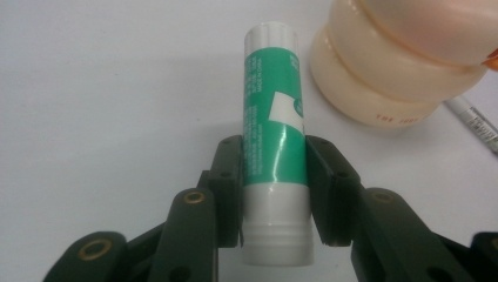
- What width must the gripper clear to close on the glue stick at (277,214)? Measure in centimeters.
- Looks like 2.1 centimeters.
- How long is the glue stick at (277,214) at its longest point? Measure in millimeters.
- 86 millimeters end to end.
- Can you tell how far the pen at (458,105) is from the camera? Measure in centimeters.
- Its depth is about 21.0 centimeters.
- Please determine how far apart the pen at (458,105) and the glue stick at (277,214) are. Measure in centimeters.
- Somewhere around 21.9 centimeters.
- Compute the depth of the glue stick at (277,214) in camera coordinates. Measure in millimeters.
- That's 76 millimeters.
